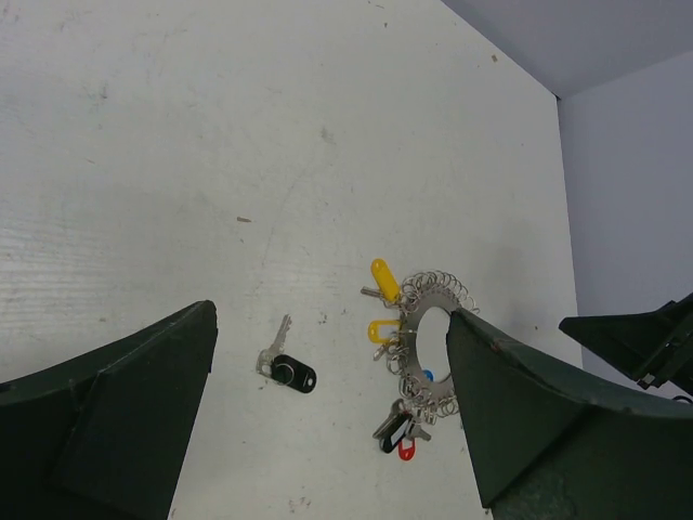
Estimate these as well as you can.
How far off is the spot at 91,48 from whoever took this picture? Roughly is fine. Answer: Close to 277 millimeters.
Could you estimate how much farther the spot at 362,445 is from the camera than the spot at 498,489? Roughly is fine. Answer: My estimate is 298 millimeters.
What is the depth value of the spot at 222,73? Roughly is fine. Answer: Maybe 340 millimeters.
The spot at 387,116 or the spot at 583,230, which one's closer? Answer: Should be the spot at 387,116.
